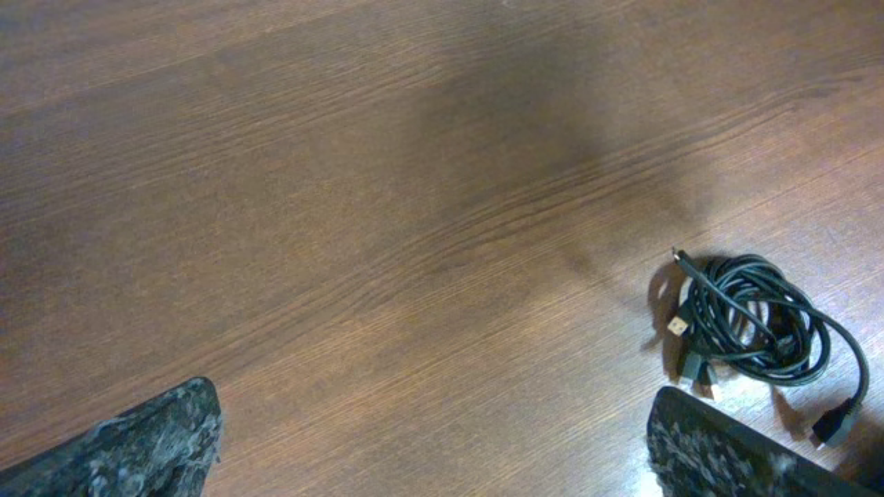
Query: Calculate the gripper-frame translation, excluding approach, that aligns the gripper with the plug @ [833, 427]. No need to be exact. Write numbers in words.
Result: right by thirty-three centimetres and down by twenty-two centimetres
Query: Does the TCP fall short of the plug @ [833, 427] after 10 centimetres along its heading?
Result: yes
